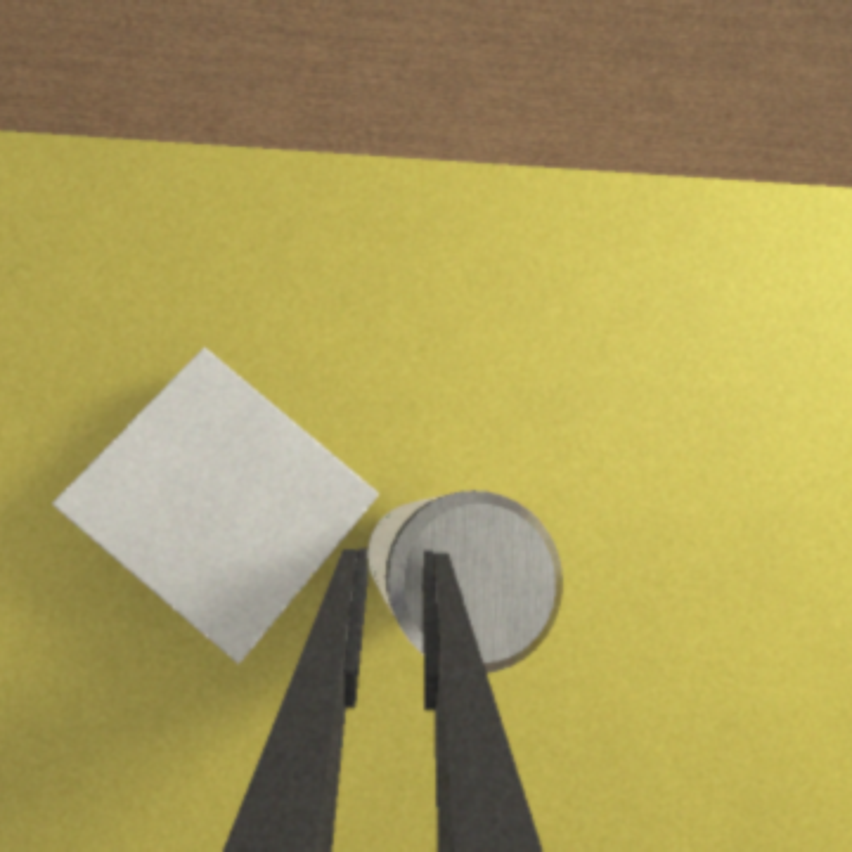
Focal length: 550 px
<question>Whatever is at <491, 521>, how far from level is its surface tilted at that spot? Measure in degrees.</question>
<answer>0</answer>
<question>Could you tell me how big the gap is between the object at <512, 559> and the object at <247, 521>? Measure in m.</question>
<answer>0.010</answer>
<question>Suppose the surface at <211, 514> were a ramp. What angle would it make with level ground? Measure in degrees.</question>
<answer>0</answer>
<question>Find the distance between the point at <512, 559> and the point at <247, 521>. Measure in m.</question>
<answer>0.135</answer>
